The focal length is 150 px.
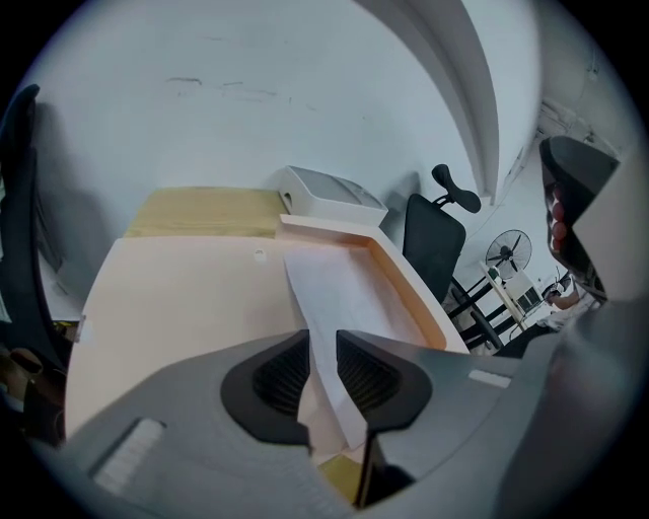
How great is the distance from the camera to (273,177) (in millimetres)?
400

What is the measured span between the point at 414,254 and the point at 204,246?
0.74 m

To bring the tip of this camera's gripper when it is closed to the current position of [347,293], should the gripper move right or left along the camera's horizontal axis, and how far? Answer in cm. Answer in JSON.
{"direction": "right", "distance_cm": 3.0}

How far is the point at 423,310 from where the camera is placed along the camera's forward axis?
21.4 cm

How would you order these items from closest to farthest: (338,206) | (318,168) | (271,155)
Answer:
(338,206)
(271,155)
(318,168)

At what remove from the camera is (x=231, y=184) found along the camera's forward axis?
35.9 cm

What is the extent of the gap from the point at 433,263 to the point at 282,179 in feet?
2.60

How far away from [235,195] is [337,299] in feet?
1.15

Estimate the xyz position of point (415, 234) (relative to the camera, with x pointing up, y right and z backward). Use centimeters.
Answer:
(10.3, 40.1, -61.8)

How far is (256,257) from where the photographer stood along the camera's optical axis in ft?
0.76

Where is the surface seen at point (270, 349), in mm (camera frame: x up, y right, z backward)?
(-53, -32, -78)

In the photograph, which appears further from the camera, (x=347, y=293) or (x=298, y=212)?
(x=298, y=212)

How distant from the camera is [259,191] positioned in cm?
39.5

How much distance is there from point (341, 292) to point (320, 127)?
428mm

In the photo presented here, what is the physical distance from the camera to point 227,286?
18.4 centimetres

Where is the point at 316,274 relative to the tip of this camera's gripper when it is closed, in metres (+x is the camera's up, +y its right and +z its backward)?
(0.026, -0.021, -0.146)

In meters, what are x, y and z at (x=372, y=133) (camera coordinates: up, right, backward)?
(0.412, 0.158, -0.411)

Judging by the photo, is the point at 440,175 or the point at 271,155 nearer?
the point at 271,155

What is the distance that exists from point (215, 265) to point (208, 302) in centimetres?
6.0

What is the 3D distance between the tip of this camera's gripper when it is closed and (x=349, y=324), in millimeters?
117

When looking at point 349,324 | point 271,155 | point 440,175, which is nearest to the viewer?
point 349,324

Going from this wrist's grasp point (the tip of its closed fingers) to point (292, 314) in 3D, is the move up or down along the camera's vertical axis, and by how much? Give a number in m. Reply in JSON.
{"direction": "down", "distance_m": 0.024}

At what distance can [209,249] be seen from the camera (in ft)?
0.68

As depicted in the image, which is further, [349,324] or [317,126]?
[317,126]

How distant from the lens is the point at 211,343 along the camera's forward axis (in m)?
0.13

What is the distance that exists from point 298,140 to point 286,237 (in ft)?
0.96

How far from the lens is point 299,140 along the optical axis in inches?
13.82
